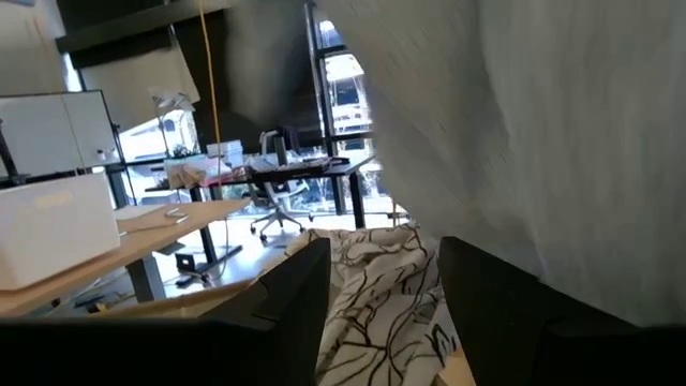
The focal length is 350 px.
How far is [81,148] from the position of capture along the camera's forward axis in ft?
11.474

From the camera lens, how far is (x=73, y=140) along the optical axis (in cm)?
344.0

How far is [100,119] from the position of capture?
3.621 metres

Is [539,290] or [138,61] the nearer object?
[539,290]

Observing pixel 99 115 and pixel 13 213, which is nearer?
pixel 13 213

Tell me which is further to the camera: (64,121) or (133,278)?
(64,121)

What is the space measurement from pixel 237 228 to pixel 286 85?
153.5 centimetres

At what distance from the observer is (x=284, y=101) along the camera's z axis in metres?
3.361

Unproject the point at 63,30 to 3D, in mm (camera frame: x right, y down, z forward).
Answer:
(-2993, -1758, 3635)

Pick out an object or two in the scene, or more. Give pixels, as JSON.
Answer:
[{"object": "white patterned garment", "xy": [374, 284]}]

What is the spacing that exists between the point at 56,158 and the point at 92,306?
1797mm

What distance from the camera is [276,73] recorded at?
3.309 meters

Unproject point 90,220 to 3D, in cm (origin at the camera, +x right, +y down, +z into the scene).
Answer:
(-67.8, 6.3, 91.0)

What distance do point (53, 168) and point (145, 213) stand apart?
8.855ft

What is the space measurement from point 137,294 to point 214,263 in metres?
1.565

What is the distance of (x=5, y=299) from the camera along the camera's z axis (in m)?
0.748

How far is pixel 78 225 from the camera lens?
0.879 metres

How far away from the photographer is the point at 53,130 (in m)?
3.310
